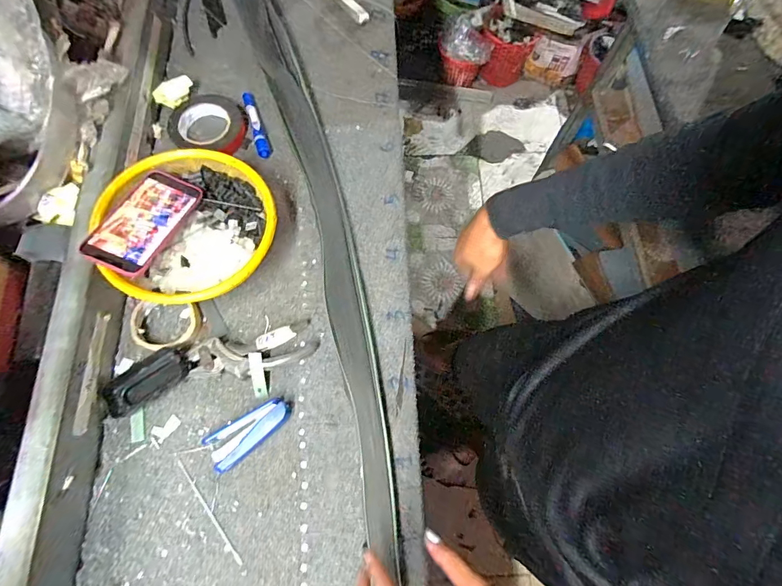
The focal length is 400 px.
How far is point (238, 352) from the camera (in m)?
0.537
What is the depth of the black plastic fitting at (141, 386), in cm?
54.0
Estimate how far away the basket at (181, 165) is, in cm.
56.8
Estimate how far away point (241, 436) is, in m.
0.520
